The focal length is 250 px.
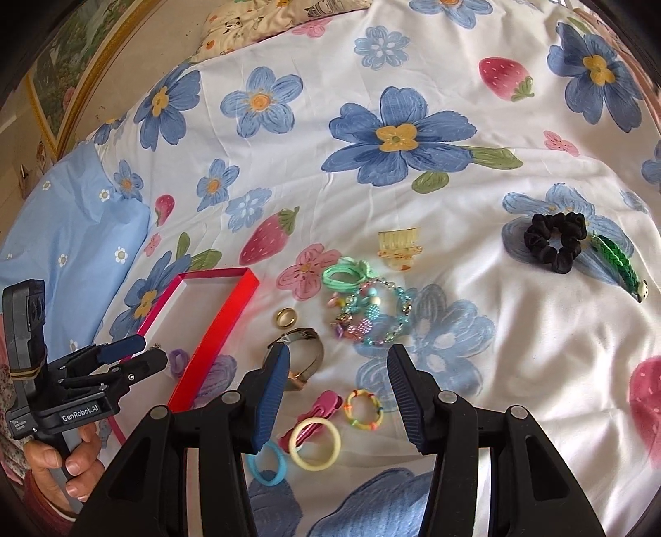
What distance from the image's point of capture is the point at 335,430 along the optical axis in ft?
0.499

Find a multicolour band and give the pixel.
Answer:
(364,409)

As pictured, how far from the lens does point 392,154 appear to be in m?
0.387

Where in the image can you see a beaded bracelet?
(374,316)

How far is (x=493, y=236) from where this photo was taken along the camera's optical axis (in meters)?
0.208

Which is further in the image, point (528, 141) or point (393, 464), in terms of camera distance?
point (528, 141)

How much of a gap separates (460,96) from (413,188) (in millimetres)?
276

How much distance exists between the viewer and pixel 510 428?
57 mm

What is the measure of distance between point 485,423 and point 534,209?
0.865ft

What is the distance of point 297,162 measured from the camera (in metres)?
0.472

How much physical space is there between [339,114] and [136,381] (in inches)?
20.52

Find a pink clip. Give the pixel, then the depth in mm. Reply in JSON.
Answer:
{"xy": [318, 409], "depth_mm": 167}

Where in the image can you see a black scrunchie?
[556,240]

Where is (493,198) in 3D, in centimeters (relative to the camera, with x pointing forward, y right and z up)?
(24.9, 18.7, 10.0)

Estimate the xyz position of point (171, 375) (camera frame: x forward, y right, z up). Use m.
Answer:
(0.268, -0.215, -0.122)

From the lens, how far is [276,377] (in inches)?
3.68

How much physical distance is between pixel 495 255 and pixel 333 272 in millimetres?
158

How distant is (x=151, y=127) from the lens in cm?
44.8

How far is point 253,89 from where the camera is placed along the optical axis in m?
0.402

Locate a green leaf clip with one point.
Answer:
(618,264)

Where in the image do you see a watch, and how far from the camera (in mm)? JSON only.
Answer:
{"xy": [302, 351], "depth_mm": 222}

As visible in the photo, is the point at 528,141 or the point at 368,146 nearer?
the point at 528,141

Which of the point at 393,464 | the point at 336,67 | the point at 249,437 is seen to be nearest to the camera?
the point at 249,437
